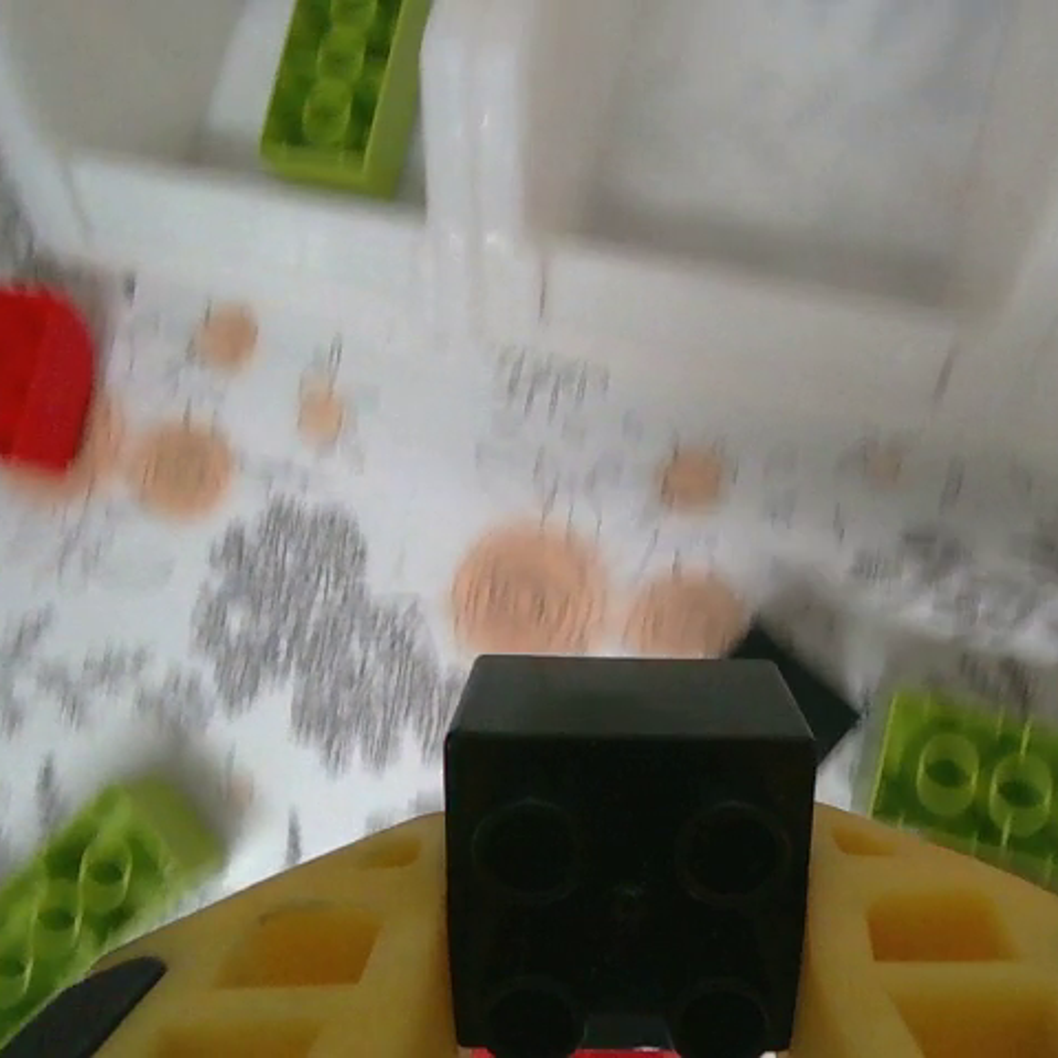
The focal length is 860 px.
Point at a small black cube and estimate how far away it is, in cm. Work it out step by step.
Pixel: (629, 799)
Endpoints: (448, 857), (807, 857)
Size in the image = 807 - 448 = 359 px
Actual size ≈ 3.1 cm
Depth = focal length × actual size / size in the image = 860 × 3.1 / 359 = 7.4 cm
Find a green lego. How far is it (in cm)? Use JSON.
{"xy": [139, 847], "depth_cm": 20.9}
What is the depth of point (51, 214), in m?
0.21
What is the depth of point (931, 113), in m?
0.23
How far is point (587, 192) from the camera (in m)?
0.23
